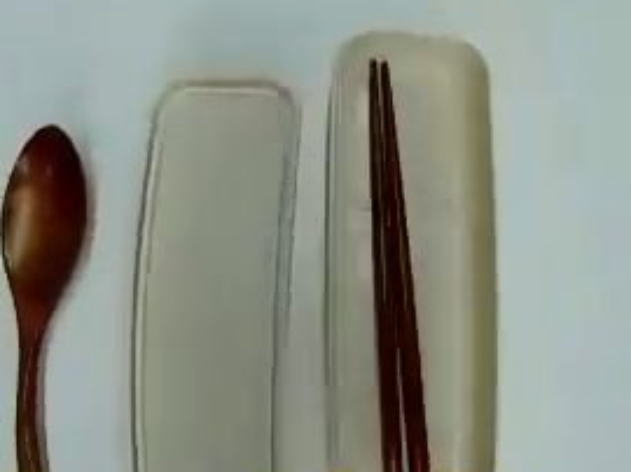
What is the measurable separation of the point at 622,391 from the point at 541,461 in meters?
0.044

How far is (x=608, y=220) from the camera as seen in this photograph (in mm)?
173

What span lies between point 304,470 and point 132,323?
8.0cm

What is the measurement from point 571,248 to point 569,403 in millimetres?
60

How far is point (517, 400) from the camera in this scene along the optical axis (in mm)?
162

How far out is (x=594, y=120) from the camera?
17.9cm

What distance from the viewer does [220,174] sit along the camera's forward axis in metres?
0.174

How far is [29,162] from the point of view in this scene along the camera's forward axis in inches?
6.31

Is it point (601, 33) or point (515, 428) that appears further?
point (601, 33)

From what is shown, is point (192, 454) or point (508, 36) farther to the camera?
point (508, 36)

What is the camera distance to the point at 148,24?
0.185m

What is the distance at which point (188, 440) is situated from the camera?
0.160m

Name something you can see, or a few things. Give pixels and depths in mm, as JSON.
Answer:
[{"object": "lid", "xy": [213, 332], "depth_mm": 166}, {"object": "wooden spoon", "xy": [36, 344], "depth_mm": 161}, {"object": "chopsticks", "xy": [393, 344], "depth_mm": 153}]

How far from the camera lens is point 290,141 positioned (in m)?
0.176

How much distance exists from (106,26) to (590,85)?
0.208 m

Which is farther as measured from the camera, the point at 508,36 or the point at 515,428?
the point at 508,36

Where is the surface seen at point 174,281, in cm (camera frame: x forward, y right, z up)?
(16.8, -5.0, -1.5)

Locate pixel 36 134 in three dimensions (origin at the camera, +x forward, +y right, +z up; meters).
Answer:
(0.163, -0.106, 0.039)
